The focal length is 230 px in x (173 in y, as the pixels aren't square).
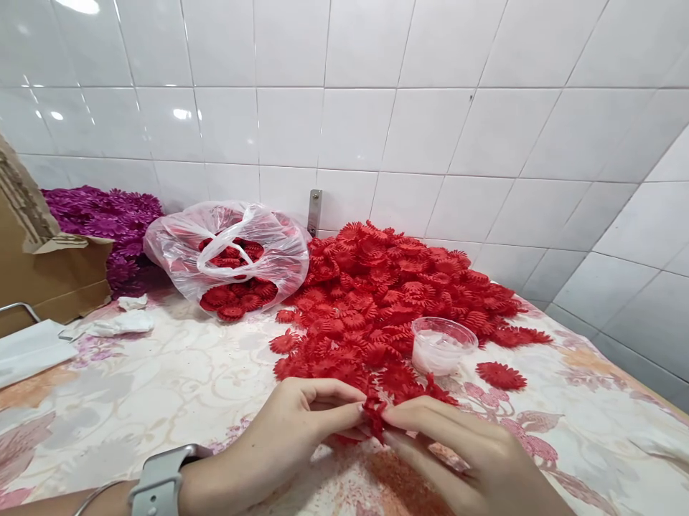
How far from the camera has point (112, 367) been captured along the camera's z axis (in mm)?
237

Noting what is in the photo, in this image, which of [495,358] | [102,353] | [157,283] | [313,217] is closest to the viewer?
[102,353]

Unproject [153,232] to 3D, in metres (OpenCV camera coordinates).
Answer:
(-0.322, -0.058, 0.350)

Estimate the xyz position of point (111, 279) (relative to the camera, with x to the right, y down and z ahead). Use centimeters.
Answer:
(-40.2, 4.8, 35.0)

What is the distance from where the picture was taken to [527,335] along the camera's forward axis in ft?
1.262

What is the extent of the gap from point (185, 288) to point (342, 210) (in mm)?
424

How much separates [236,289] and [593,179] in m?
0.811

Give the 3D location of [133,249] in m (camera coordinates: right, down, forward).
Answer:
(-0.396, -0.023, 0.385)

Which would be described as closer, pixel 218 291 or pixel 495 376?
pixel 495 376

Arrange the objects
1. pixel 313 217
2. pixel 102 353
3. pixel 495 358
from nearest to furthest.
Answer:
pixel 102 353 < pixel 495 358 < pixel 313 217

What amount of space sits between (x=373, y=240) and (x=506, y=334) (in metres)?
0.283

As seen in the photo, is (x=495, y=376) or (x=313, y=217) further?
(x=313, y=217)

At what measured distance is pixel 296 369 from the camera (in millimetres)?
245

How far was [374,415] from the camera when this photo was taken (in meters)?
0.174

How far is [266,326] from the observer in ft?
1.121

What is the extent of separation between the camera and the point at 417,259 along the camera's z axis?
449 mm

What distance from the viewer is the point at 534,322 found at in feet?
1.476

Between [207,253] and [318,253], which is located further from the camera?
[318,253]

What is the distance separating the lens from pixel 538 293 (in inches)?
28.10

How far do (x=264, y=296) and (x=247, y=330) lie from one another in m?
0.084

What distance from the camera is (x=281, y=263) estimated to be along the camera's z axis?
0.388 m

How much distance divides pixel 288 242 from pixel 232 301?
6.74 inches

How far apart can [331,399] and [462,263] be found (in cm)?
43.0
